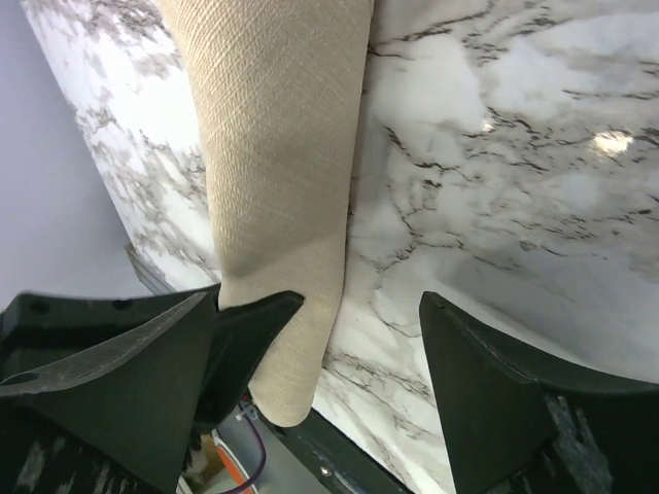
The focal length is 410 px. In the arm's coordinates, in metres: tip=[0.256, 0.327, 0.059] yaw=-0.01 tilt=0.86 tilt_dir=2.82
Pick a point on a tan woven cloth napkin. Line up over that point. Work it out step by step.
Tan woven cloth napkin: at (275, 66)
Where the gripper would land: (394, 253)
Offset right in the image ≈ -0.021 m
Offset up in the image ≈ 0.077 m
Image right, in the arm's axes = (cos(yaw), sin(yaw)) = (cos(-0.01), sin(-0.01)) = (1.000, -0.010)
Image up, in the arm's axes = (-sin(yaw), cos(yaw)) = (0.010, 1.000)
Move = offset right · image right + offset up · image up = -0.021 · (1.000, -0.010) + 0.077 · (0.010, 1.000) = (-0.020, 0.077) m
New position = tip + move = (0.256, 0.327) + (-0.020, 0.077) = (0.236, 0.404) m
Distance to move = √((-0.020)² + 0.077²) = 0.080 m
Lined up before the move (within 0.02 m)? 0.080 ≥ 0.02, so no
